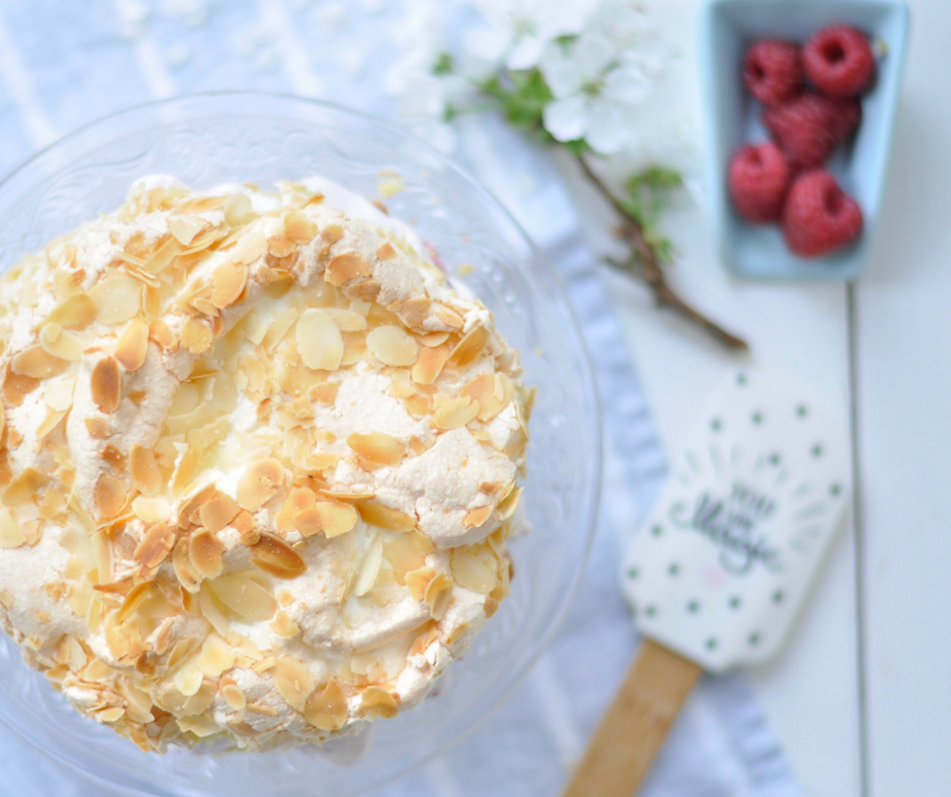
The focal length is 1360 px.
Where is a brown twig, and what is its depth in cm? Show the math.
Pixel: (656, 268)
Opposite edges: (577, 157), (730, 349)
Size in pixels = sqrt((730 - 577)^2 + (349 - 157)^2) = 246 px
Real size: about 7.4 cm
Depth = focal length * real size / size in pixels = 1360 * 7.4 / 246 = 40.9 cm
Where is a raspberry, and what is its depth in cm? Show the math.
Pixel: (811, 126)
Opposite edges: (774, 138), (860, 112)
Size in pixels = sqrt((860 - 774)^2 + (138 - 112)^2) = 90 px
Real size: about 2.7 cm
Depth = focal length * real size / size in pixels = 1360 * 2.7 / 90 = 40.8 cm
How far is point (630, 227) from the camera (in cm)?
40.7
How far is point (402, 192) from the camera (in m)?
0.37
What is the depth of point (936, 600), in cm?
42.2
